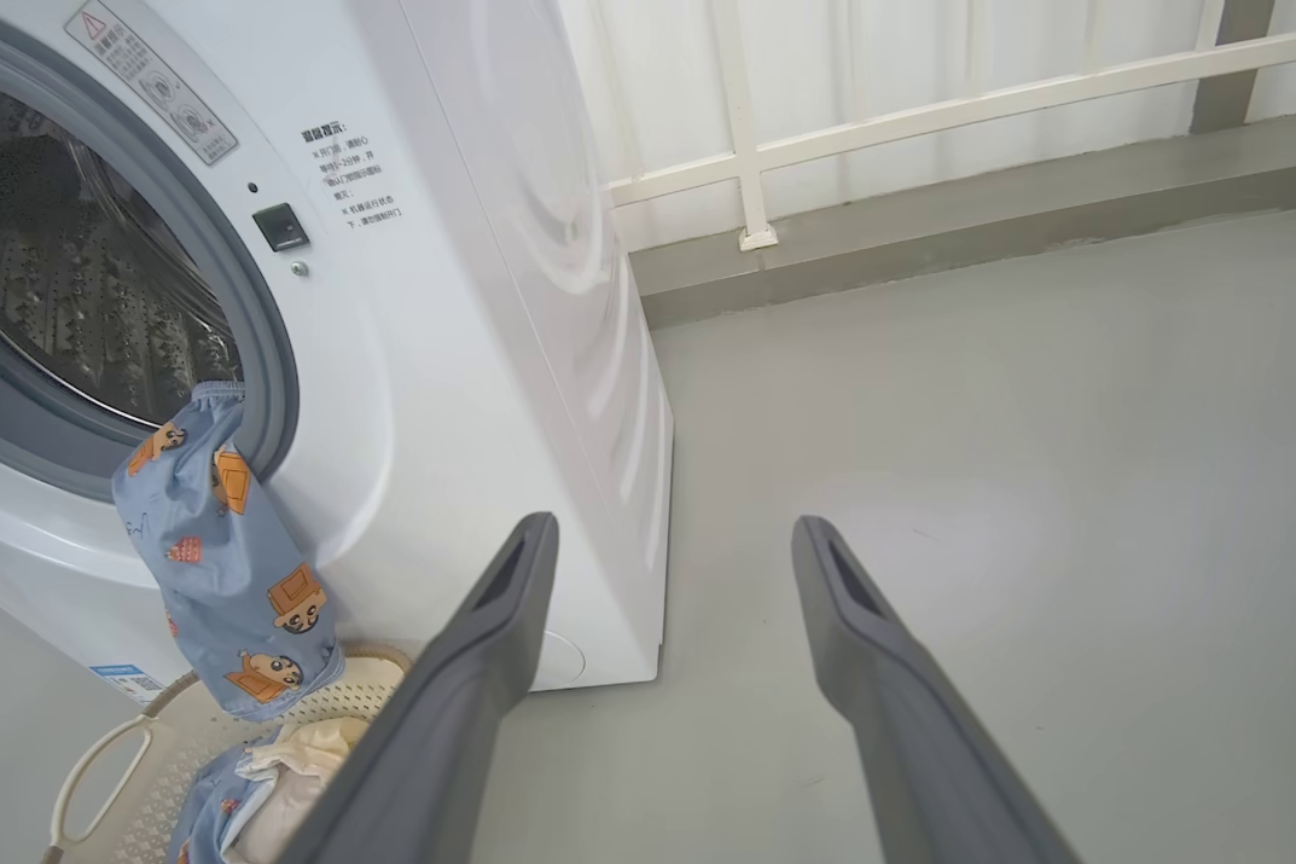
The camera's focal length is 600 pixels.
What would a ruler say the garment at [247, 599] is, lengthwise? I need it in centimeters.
23.3cm
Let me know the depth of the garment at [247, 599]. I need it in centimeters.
39.9cm
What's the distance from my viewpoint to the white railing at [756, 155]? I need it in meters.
1.032m
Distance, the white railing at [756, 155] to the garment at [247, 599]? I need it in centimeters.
97.9cm
